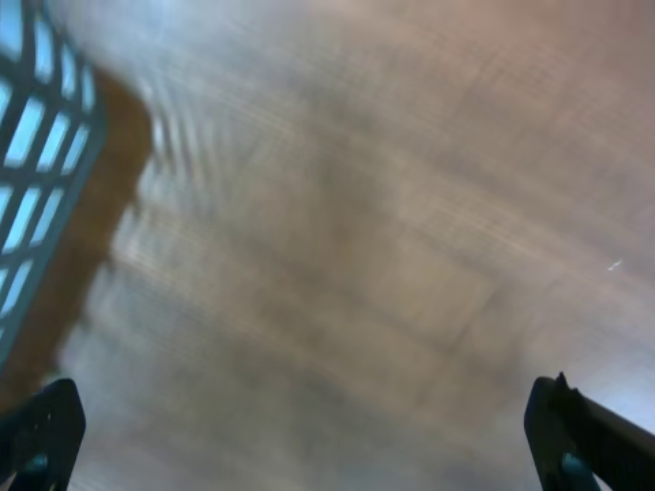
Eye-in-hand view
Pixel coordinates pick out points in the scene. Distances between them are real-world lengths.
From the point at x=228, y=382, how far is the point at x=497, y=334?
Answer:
6.5 inches
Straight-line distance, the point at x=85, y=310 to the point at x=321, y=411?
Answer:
6.0 inches
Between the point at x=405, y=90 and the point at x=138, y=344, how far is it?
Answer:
8.5 inches
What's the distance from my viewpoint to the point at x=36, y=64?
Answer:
5.7 inches
